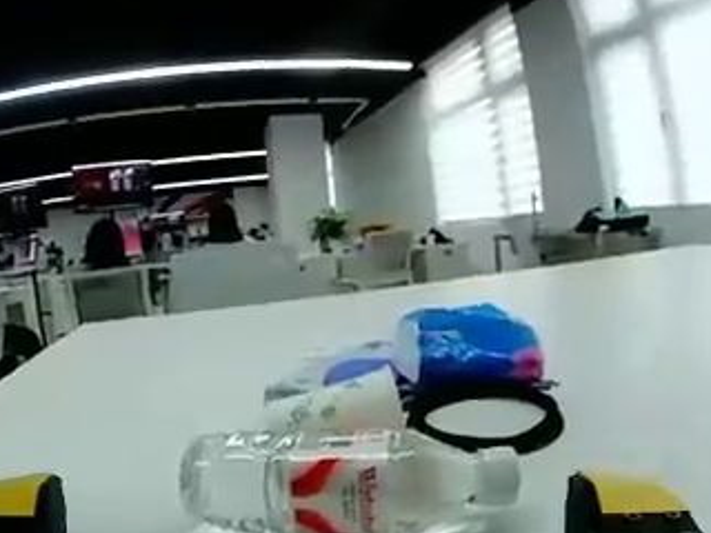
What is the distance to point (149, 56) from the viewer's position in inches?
144.86

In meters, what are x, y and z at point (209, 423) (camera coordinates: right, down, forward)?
(-0.134, 0.146, 0.406)

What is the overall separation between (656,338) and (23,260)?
4.08m

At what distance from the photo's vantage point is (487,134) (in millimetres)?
4013

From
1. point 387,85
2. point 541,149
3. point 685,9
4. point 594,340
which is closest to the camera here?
point 594,340

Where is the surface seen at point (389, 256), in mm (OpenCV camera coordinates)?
(245, -70, 3362)

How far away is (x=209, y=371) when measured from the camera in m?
0.58

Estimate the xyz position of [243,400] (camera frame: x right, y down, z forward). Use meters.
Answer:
(-0.115, 0.139, 0.463)

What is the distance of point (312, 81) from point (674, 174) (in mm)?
4160

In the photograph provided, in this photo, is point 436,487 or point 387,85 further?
point 387,85

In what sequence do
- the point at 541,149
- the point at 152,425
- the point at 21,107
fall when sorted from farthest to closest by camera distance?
the point at 21,107 > the point at 541,149 > the point at 152,425

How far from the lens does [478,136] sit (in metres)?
4.15

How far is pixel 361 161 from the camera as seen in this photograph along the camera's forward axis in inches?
233.27

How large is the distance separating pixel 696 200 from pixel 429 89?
347.3cm

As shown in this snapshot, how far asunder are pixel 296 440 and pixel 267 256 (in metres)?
1.58

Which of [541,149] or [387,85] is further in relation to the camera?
[387,85]

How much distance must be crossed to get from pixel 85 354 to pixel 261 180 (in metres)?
4.99

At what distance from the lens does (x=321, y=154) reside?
5466mm

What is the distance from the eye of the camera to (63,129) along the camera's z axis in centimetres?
476.2

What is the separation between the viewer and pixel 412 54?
183.68 inches

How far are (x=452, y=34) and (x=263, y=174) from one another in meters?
2.75

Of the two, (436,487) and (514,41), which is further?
(514,41)

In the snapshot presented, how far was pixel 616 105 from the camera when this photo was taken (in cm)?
248.9
